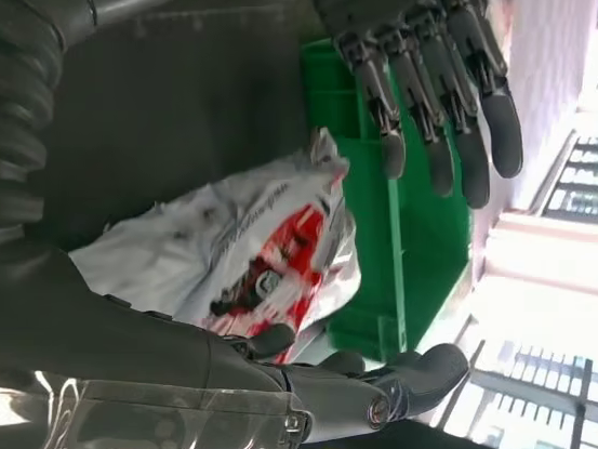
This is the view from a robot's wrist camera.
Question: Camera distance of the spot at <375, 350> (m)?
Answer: 0.603 m.

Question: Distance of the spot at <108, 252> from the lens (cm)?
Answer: 31.5 cm.

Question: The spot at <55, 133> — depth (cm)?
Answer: 29.0 cm.

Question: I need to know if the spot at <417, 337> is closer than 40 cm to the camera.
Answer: No.

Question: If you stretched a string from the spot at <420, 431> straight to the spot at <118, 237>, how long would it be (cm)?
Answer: 24.9 cm.

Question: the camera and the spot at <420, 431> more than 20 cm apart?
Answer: Yes.

